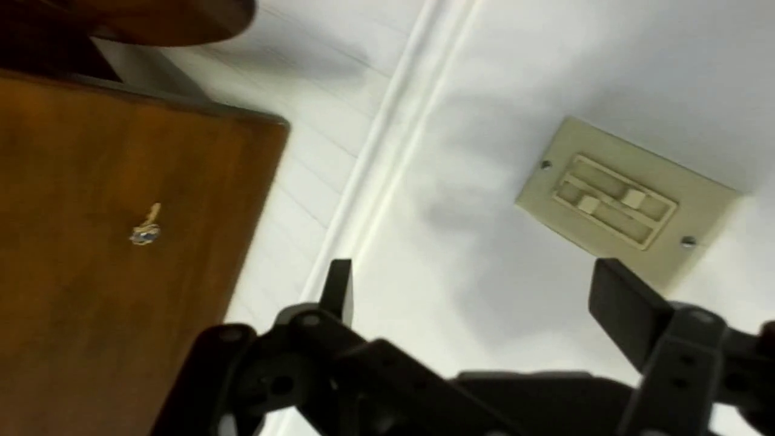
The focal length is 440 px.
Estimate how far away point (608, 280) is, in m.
0.149
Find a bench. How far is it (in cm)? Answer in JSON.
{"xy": [122, 315], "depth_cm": 52.9}
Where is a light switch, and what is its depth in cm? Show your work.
Position in the image: (614, 203)
Endpoints: (596, 255), (652, 153)
Span in pixels = sqrt((652 - 596)**2 + (255 - 153)**2) = 116 px
Real span ~ 7.0 cm
Depth = focal length * real span / span in pixels = 440 * 7.0 / 116 = 26.6 cm
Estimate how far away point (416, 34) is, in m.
0.420
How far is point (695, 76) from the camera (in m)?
0.289
